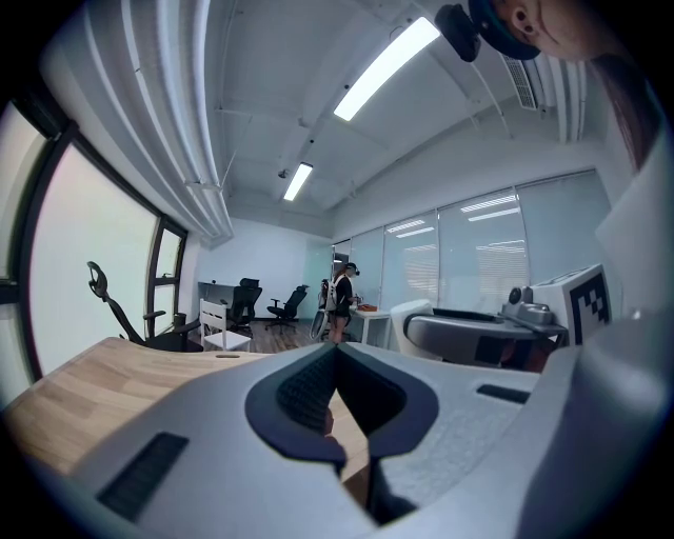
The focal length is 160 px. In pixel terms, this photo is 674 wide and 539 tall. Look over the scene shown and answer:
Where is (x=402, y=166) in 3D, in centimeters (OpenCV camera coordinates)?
(131.4, -199.9, 272.6)

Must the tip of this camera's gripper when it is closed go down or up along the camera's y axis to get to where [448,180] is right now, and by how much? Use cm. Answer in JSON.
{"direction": "up", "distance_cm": 138.0}

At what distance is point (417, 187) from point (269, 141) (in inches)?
105.35

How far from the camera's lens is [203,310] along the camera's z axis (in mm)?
1323

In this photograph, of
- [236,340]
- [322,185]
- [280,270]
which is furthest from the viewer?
[280,270]

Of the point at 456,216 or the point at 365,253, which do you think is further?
the point at 365,253

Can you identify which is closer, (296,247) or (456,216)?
(456,216)

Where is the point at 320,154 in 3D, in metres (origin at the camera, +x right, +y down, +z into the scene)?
(-0.302, -2.107, 2.591)

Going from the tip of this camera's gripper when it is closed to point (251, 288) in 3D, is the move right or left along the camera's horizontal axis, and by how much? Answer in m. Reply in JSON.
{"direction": "left", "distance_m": 1.485}

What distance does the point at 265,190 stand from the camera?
364.5cm

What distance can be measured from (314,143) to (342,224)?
2388mm

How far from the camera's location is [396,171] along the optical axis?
9.417ft

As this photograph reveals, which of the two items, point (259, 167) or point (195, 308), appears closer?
point (195, 308)

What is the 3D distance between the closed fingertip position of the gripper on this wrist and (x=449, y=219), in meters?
2.580

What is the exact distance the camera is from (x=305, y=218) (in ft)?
14.857

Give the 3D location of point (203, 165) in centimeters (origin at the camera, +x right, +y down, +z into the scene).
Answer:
(-109.7, -83.6, 94.4)

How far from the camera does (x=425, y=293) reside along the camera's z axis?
2169 mm

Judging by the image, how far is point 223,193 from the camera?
285.1 centimetres

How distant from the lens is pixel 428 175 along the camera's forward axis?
2.263 meters

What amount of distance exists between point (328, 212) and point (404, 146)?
10.088 ft

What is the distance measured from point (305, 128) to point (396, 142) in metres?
1.495

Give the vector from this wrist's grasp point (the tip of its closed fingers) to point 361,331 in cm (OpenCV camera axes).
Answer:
(52.4, 132.5, 312.4)

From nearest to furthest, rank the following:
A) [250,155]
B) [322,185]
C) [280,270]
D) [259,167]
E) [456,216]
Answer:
[456,216], [250,155], [259,167], [322,185], [280,270]

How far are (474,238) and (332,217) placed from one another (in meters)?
4.041

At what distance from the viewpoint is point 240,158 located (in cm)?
243.8

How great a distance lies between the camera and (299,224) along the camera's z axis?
4.414m

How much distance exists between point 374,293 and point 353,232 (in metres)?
1.691
